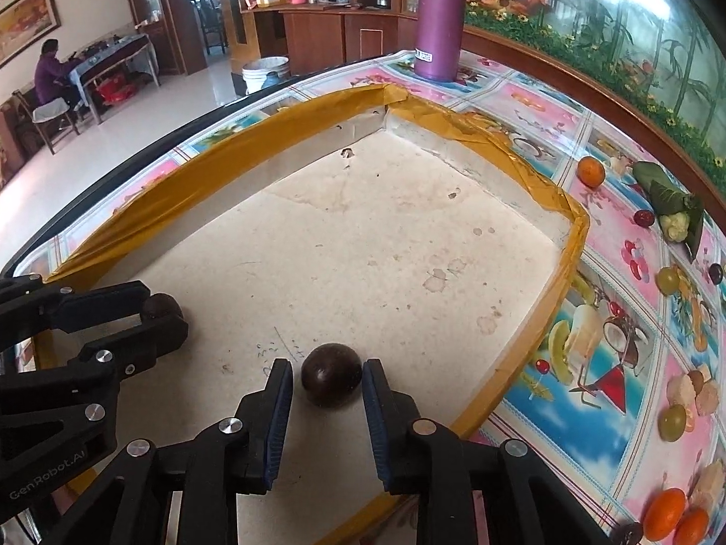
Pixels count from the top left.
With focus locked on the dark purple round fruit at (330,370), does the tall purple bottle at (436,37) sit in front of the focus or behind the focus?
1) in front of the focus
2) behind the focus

2) behind the focus

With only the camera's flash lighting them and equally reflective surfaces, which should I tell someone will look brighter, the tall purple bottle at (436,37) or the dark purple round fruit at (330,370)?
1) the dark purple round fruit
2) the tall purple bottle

1) the dark purple round fruit

